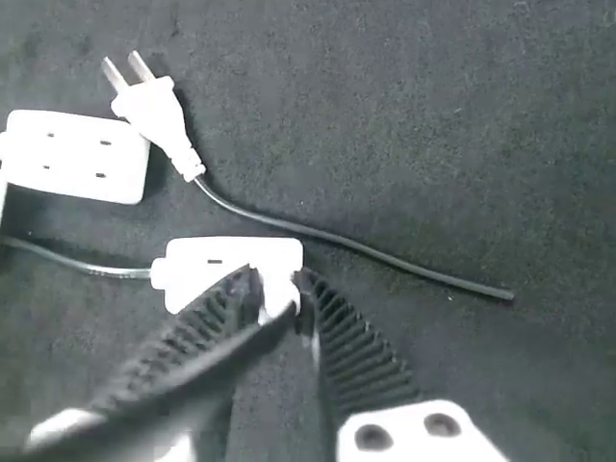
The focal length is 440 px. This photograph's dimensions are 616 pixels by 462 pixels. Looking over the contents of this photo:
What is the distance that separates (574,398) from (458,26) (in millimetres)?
148

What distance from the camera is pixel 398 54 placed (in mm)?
170

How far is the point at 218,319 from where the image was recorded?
0.107 m

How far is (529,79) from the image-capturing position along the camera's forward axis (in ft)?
0.543

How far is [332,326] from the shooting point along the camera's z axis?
0.107 m

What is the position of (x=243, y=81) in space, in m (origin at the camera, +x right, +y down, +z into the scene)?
(-0.023, -0.058, 0.176)

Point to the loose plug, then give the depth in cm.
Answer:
(154, 100), 16.5 cm

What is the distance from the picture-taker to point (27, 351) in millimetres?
187

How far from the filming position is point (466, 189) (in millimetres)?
168

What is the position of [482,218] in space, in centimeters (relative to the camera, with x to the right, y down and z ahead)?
(6.9, -0.2, 16.8)

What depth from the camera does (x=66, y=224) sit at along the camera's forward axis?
18.4 centimetres

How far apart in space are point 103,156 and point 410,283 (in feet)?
0.411

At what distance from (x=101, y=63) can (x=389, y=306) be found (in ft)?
0.504

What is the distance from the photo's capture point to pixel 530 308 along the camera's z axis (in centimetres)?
16.7

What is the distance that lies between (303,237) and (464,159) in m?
0.069

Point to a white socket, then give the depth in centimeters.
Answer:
(208, 260), 16.1 centimeters
